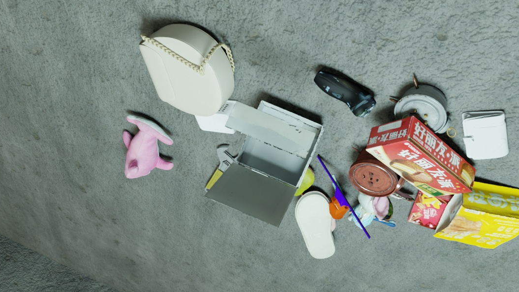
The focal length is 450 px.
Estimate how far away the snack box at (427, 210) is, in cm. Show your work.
Opposite edges: (444, 195), (431, 229)
Actual span parallel to the image plane ≈ 9.2 cm
Apparent span = √((444 − 431)² + (229 − 195)²) = 36 px
Depth = focal length × actual span ÷ apparent span = 450 × 9.2 ÷ 36 = 115.0 cm
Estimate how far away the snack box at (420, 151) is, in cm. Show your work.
Opposite edges: (379, 125), (469, 192)
Actual span parallel to the image plane ≈ 24.1 cm
Apparent span = √((469 − 379)² + (192 − 125)²) = 112 px
Depth = focal length × actual span ÷ apparent span = 450 × 24.1 ÷ 112 = 96.8 cm
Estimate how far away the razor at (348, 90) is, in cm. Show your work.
Opposite edges: (319, 70), (372, 110)
Actual span parallel to the image plane ≈ 13.9 cm
Apparent span = √((372 − 319)² + (110 − 70)²) = 66 px
Depth = focal length × actual span ÷ apparent span = 450 × 13.9 ÷ 66 = 94.8 cm
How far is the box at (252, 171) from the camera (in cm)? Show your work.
Opposite edges: (196, 118), (309, 165)
Actual span parallel to the image plane ≈ 27.1 cm
Apparent span = √((309 − 196)² + (165 − 118)²) = 122 px
Depth = focal length × actual span ÷ apparent span = 450 × 27.1 ÷ 122 = 100.0 cm
